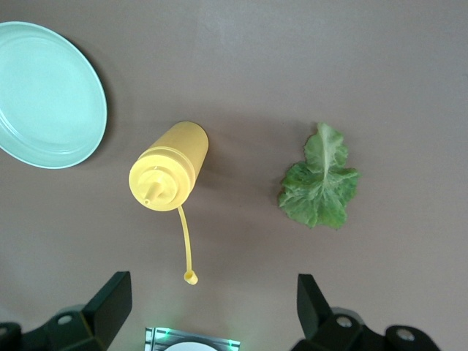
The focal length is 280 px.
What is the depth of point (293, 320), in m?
0.55
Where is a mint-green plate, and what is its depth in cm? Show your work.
Position in the image: (53, 98)
Opposite edges: (53, 31), (53, 168)
Span in pixels = 168 - 31 = 137 px
Actual span ≈ 19.4 cm
Distance from the camera = focal length · actual span / span in pixels = 280 · 19.4 / 137 = 39.6 cm
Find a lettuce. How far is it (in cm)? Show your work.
Position in the image: (319, 186)
Opposite edges: (302, 222), (343, 145)
Span in pixels = √((343 - 302)² + (222 - 145)²) = 87 px
Actual span ≈ 13.9 cm
Distance from the camera = focal length · actual span / span in pixels = 280 · 13.9 / 87 = 44.7 cm
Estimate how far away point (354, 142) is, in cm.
41.9
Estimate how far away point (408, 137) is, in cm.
41.0
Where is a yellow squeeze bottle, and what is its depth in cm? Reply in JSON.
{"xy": [163, 175], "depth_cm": 26.6}
